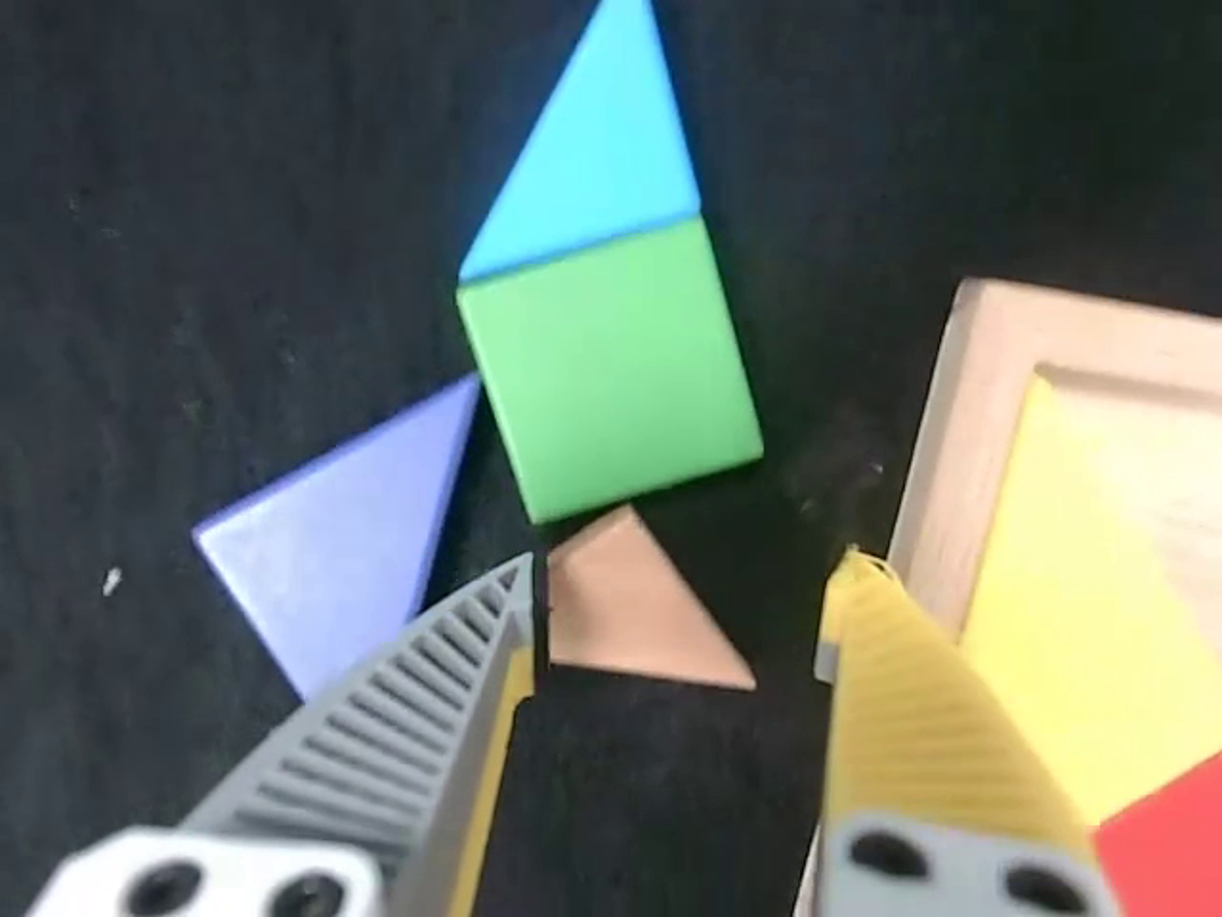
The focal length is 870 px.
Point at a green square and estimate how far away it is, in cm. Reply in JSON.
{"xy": [613, 369], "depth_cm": 11.6}
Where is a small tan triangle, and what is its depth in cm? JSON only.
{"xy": [632, 618], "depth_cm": 12.4}
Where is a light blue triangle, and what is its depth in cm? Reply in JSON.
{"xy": [592, 144], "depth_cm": 11.0}
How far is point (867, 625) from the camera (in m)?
0.111
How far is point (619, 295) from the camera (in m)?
0.114
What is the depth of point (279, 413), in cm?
12.5
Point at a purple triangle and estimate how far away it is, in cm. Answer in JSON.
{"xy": [346, 539], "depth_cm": 12.1}
